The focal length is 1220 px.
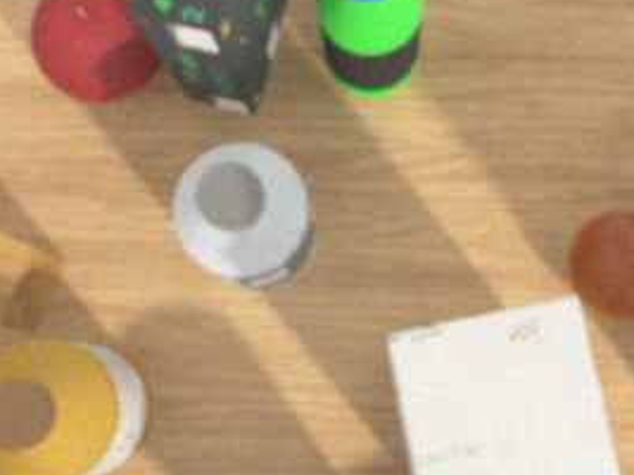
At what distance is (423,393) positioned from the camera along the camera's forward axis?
0.45 meters

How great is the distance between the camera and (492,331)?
1.482 feet

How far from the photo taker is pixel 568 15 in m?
0.67

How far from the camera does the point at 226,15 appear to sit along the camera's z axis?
20.66 inches

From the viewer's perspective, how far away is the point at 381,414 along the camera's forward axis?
2.141 ft

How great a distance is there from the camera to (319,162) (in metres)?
0.67

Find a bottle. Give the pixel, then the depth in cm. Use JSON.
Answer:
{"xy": [58, 414], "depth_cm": 54.3}

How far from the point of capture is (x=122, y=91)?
641 mm
